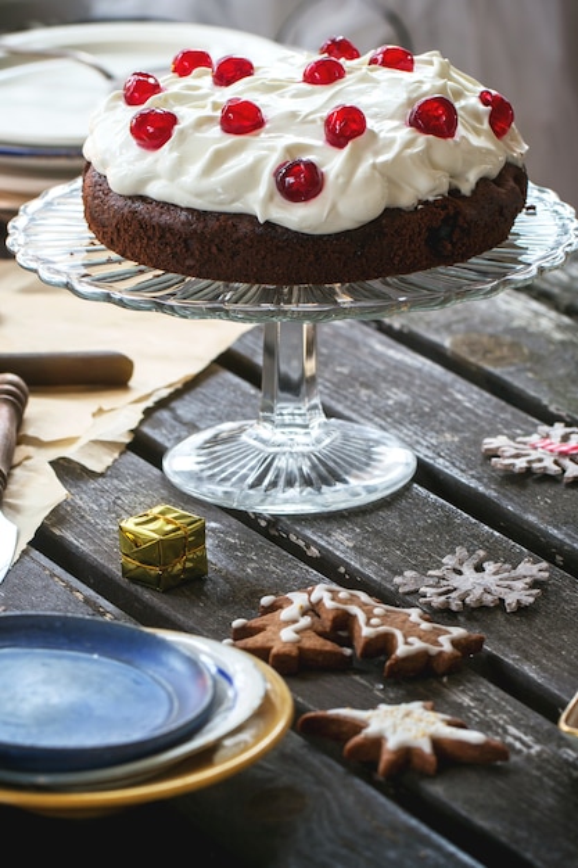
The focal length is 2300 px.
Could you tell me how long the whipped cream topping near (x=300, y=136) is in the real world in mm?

Roughly 212 millimetres

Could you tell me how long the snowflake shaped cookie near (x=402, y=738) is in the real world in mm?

Roughly 88 millimetres

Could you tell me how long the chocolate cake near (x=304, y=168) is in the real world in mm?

Roughly 212 millimetres

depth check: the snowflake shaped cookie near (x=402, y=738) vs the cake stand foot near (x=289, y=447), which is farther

The cake stand foot

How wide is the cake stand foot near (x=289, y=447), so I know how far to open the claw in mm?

Roughly 127 millimetres

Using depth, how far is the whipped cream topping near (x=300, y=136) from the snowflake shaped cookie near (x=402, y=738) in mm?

Roughly 314 millimetres

